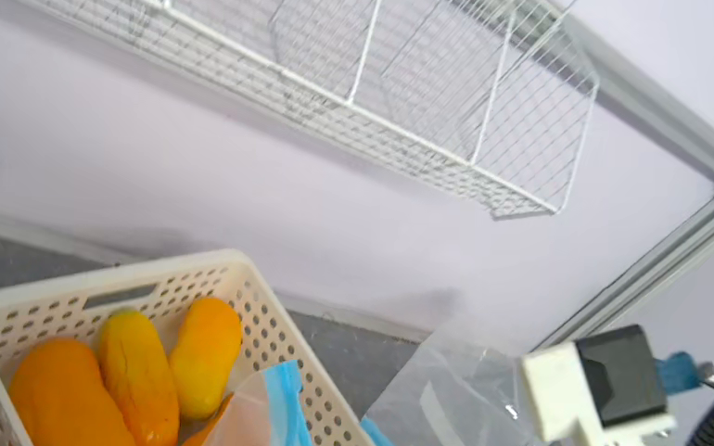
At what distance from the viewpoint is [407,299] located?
2.714 feet

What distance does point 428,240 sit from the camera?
762 mm

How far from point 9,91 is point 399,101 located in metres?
0.329

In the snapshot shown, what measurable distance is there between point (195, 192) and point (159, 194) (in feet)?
0.113

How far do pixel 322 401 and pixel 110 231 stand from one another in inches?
10.48

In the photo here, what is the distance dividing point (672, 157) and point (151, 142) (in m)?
0.611

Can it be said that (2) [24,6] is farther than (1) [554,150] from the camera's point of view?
No

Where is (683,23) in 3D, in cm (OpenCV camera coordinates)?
(32.1, -18.1, 63.5)

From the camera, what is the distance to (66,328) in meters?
0.475

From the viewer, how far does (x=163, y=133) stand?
1.866 ft

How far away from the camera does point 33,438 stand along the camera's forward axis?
15.56 inches

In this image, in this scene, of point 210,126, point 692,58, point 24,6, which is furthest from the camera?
point 692,58

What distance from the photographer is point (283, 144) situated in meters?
0.614

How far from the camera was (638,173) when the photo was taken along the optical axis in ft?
2.576

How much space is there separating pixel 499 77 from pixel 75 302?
1.348 ft

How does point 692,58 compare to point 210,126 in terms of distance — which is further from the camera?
point 692,58

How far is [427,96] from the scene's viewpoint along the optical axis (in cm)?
59.7

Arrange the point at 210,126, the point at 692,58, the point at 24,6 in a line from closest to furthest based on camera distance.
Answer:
the point at 24,6
the point at 210,126
the point at 692,58

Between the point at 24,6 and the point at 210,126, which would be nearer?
the point at 24,6

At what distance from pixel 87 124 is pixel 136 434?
0.832 feet

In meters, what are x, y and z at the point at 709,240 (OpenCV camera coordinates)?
(0.478, 0.025, 0.855)

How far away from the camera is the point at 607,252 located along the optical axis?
2.889 feet

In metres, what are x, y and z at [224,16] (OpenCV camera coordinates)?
(-0.105, -0.151, 0.506)
